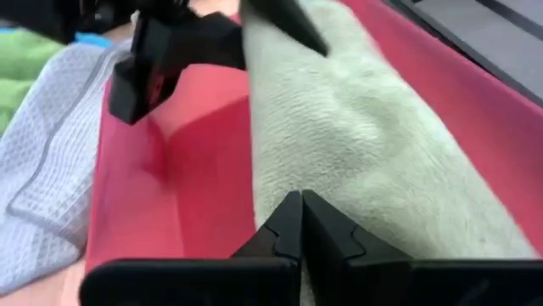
I'm trying to tell which is farther from the camera, the surface at (330, 285) or the pale green towel @ (356, 145). Answer: The pale green towel @ (356, 145).
Looking at this photo, is the surface at (184, 201) or the surface at (366, 194) farther from where the picture was taken? Answer: The surface at (184, 201).
Note to self: check how much farther the surface at (118, 78) is from the camera than the surface at (398, 238). Answer in inches. Answer: ~2.9 inches.
distance from camera to the surface at (168, 162), in inches? Answer: ~9.2 inches.
How far is the surface at (121, 266) from me, looking through this camera, in inches? Answer: ~1.4 inches.
Calculate the distance from the pale green towel @ (356, 145) to the surface at (366, 194). Answer in inches. Answer: ~0.8 inches.
